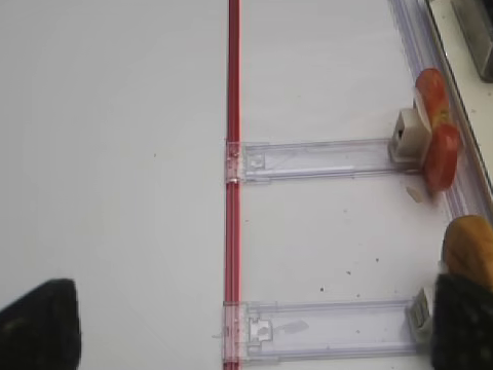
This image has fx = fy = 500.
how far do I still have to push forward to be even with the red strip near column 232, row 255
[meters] 0.221 metres
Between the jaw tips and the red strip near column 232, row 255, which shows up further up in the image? the red strip near column 232, row 255
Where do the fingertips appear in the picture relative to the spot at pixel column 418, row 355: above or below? above
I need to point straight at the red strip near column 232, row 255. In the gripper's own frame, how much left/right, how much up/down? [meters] 0.013 metres to the left and 0.103 metres down
